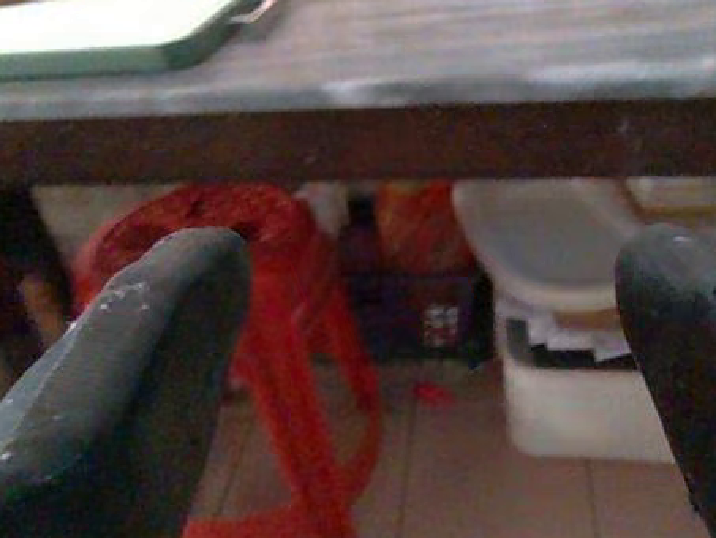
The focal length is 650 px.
Please compute the straight-line distance between the point at (261, 339) and the white box at (574, 377). Reply in plain English. From the point at (261, 339) to the white box at (574, 377) it is 434mm.
Need depth of the white box at (574, 377) from the camera. Reply in plain English. The depth at the white box at (574, 377) is 869mm.
Depth reading at the point at (533, 375)? Reply in plain English. In this image, the depth of the point at (533, 375) is roughly 880mm.
